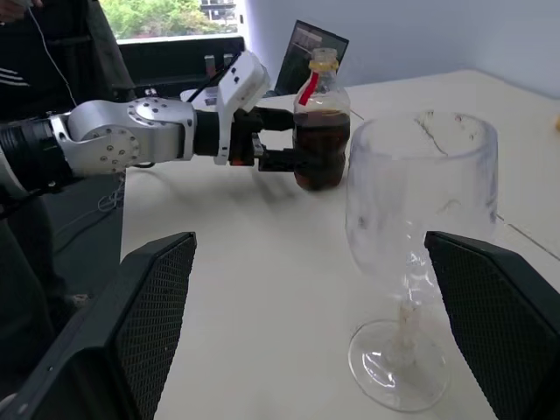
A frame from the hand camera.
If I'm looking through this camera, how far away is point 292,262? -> 31.7 centimeters
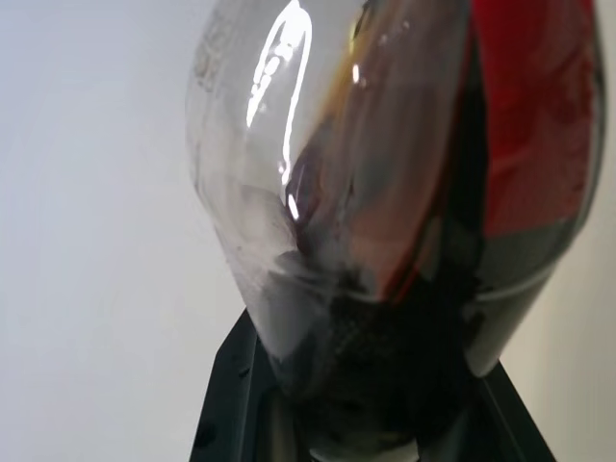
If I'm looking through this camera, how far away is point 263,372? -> 6.3 centimeters
